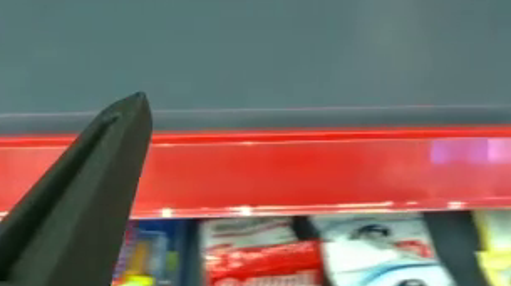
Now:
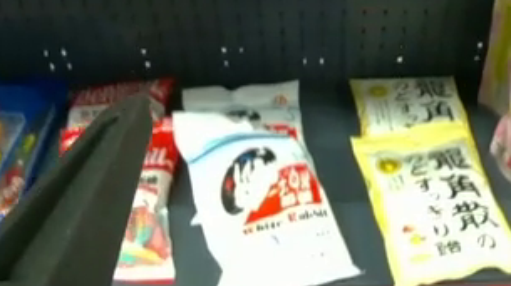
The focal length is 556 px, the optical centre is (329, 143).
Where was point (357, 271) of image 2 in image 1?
out of view
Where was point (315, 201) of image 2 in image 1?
out of view
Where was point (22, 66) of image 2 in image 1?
hidden
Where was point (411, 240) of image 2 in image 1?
out of view
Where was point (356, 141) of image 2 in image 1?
[483, 255]
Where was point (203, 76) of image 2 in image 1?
hidden
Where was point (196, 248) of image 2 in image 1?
out of view
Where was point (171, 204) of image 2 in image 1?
out of view
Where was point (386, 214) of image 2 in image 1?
out of view
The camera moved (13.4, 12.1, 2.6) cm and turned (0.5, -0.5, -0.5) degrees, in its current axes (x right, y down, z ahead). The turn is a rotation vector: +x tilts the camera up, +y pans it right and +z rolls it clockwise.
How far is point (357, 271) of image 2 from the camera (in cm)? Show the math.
Match in image 1: out of view, so can't triangulate
Estimated depth ≈ 44.5 cm
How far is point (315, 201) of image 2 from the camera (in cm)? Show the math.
Match in image 1: out of view, so can't triangulate
Estimated depth ≈ 45.7 cm
